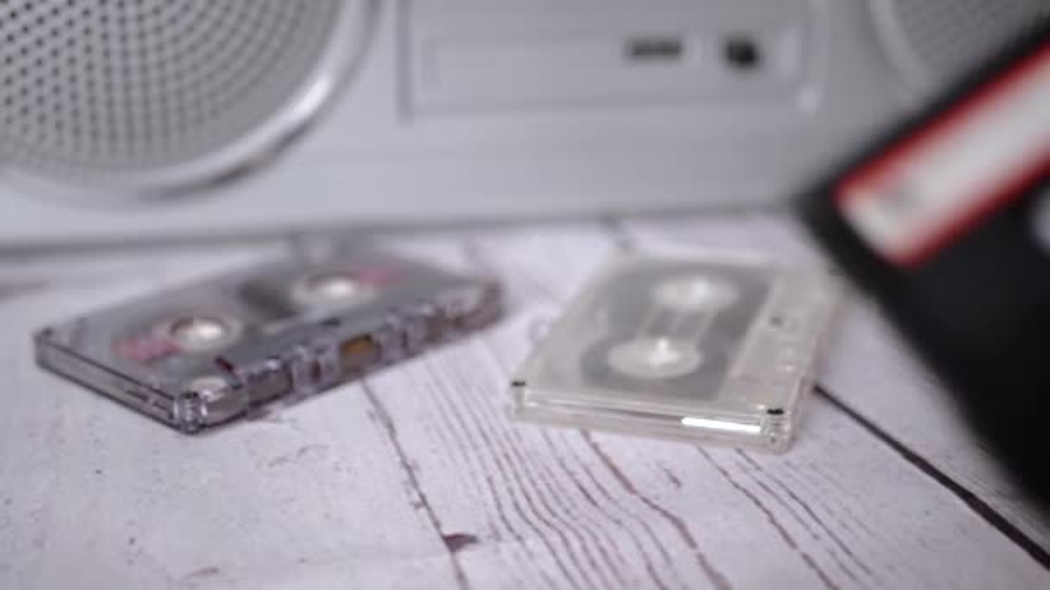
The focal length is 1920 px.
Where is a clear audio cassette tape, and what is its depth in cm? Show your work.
Position in the image: (266, 333)
Endpoints: (42, 364), (498, 292)
Size in pixels = √((498 − 42)² + (364 − 292)²) = 462 px
Real size ≈ 10.9 cm
Distance from the camera = focal length × real size ÷ size in pixels = 1920 × 10.9 ÷ 462 = 45.3 cm
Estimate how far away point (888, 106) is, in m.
0.541
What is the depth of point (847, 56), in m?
0.534
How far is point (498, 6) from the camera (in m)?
0.513
